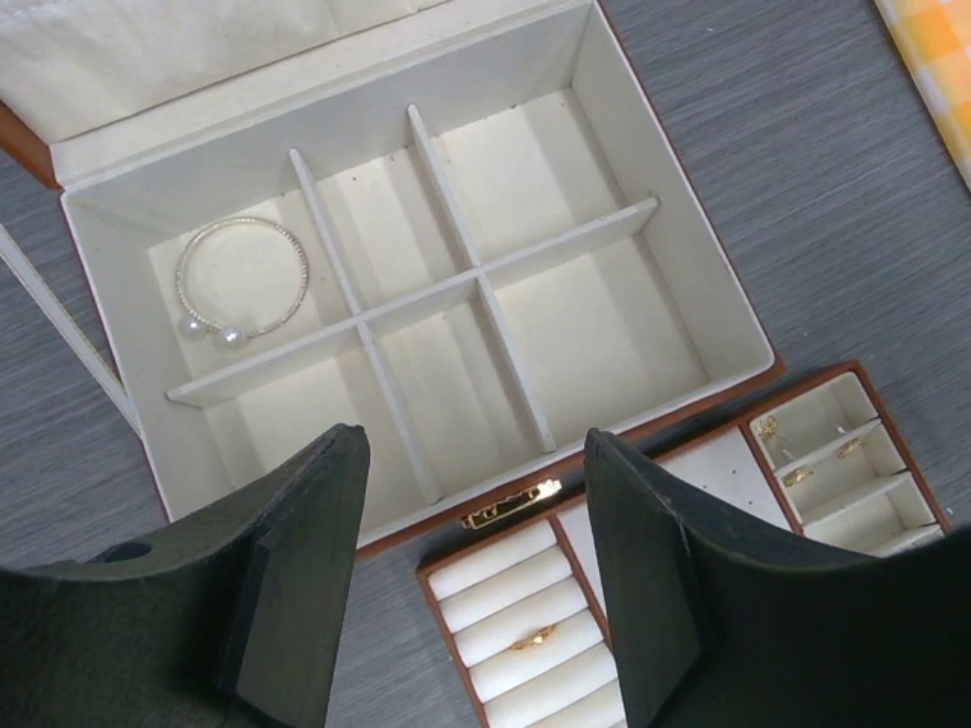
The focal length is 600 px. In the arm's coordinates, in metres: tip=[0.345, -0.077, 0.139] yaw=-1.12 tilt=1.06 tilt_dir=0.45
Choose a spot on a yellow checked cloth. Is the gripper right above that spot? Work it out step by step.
Yellow checked cloth: at (929, 29)
Spot straight below the gripper: (474, 457)
Offset right in the picture ≈ 0.231 m
Offset up in the picture ≈ 0.215 m
Picture right, in the arm's axes = (cos(yaw), sin(yaw)) = (cos(-1.12), sin(-1.12)) = (0.436, -0.900)
Picture up, in the arm's axes = (-sin(yaw), cos(yaw)) = (0.900, 0.436)
Move = offset right × picture right + offset up × picture up = 0.231 × (0.436, -0.900) + 0.215 × (0.900, 0.436) = (0.294, -0.114) m
New position = tip + move = (0.345, -0.077) + (0.294, -0.114) = (0.639, -0.191) m
Distance to move = √(0.294² + (-0.114)²) = 0.315 m
Lined up (within 0.02 m)? 0.315 ≥ 0.02, so no
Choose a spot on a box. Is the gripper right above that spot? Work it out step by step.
Box: at (524, 284)
Spot straight below the gripper: (474, 457)
Offset right in the picture ≈ 0.023 m
Offset up in the picture ≈ 0.080 m
Picture right, in the arm's axes = (cos(yaw), sin(yaw)) = (cos(-1.12), sin(-1.12)) = (0.436, -0.900)
Picture up, in the arm's axes = (-sin(yaw), cos(yaw)) = (0.900, 0.436)
Move = offset right × picture right + offset up × picture up = 0.023 × (0.436, -0.900) + 0.080 × (0.900, 0.436) = (0.082, 0.014) m
New position = tip + move = (0.345, -0.077) + (0.082, 0.014) = (0.427, -0.063) m
Distance to move = √(0.082² + 0.014²) = 0.083 m
Lined up (within 0.02 m)? 0.083 ≥ 0.02, so no
